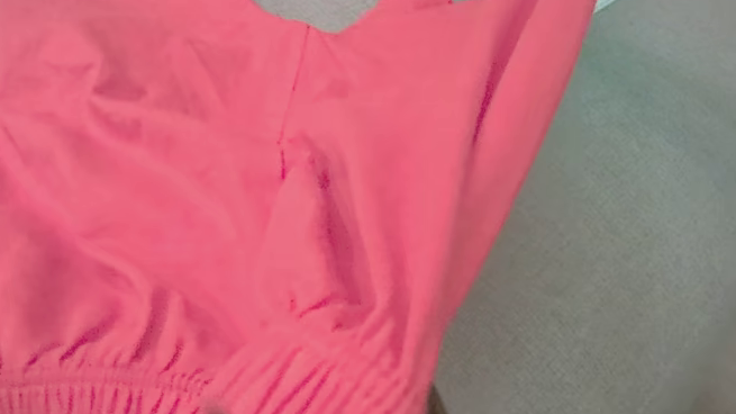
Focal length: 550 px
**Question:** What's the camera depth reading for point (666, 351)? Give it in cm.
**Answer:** 25.8

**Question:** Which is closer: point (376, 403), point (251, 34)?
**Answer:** point (376, 403)

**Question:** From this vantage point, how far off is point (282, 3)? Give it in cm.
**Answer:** 33.7

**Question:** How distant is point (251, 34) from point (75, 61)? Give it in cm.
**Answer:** 8.1

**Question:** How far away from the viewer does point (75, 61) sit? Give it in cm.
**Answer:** 23.2

